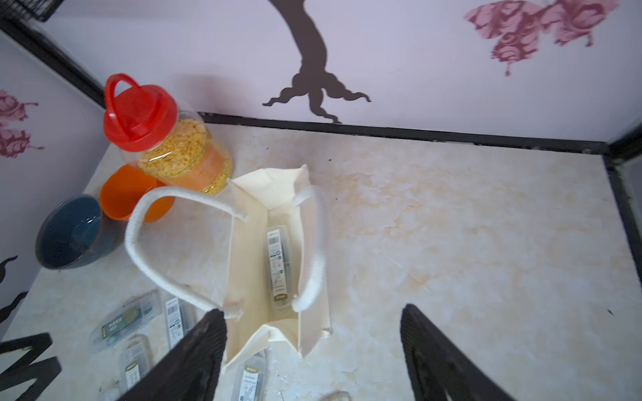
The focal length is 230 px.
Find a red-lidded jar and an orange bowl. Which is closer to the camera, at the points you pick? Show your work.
Red-lidded jar: pixel (161, 135), depth ≈ 34.9 cm
Orange bowl: pixel (128, 184), depth ≈ 49.1 cm
Comparison: 34.9 < 49.1
Closer to the camera: red-lidded jar
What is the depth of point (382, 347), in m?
0.367
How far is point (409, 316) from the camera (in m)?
0.089
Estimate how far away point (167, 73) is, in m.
0.521
